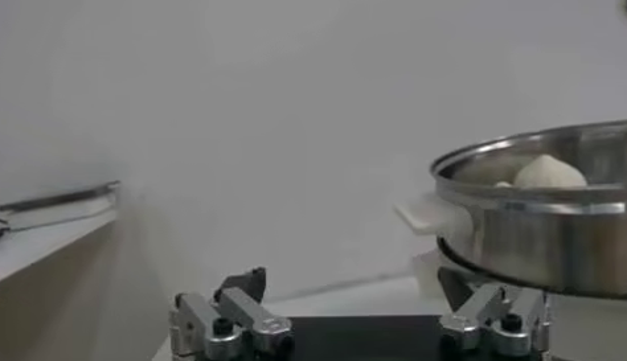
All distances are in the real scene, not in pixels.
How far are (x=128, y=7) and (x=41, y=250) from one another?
371 millimetres

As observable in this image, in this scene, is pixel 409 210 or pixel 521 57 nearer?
pixel 409 210

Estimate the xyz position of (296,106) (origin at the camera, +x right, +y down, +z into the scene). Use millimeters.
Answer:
(-25, -115, 675)

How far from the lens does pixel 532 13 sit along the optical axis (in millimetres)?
632

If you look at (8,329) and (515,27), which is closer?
(515,27)

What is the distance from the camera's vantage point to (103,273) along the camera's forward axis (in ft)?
2.440

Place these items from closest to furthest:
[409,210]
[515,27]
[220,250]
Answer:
[409,210], [515,27], [220,250]

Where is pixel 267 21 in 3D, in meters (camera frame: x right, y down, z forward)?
(-0.068, -0.239, 0.653)

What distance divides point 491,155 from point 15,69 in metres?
0.707

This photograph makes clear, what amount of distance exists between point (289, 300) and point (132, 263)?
268mm

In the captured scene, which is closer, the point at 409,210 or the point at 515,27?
the point at 409,210

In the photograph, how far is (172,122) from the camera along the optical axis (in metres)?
0.689

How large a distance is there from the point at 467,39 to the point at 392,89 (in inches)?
5.33

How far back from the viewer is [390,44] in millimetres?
650

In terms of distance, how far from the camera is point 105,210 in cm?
66.8

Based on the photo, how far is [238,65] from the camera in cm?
66.7

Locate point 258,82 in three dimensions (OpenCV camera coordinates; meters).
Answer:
(-0.084, -0.151, 0.671)

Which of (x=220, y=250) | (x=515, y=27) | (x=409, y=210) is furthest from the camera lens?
(x=220, y=250)

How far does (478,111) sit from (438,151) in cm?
8.6

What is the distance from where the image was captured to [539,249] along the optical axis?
0.281 meters

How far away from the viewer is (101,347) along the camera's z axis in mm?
771

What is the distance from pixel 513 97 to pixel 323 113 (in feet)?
0.971

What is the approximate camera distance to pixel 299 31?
0.653m
